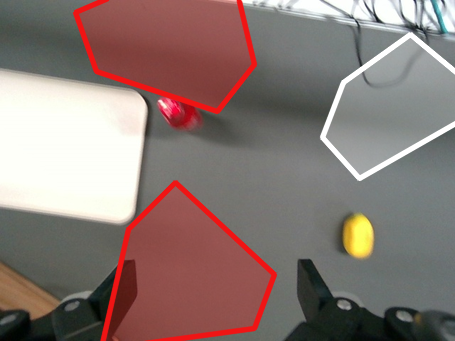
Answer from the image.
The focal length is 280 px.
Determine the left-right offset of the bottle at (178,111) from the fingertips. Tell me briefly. About 6.5 cm to the left.
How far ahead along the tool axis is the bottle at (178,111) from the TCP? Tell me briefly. Still 24.1 cm.
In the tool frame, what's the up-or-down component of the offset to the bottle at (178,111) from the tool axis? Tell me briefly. Jog 10.5 cm up.
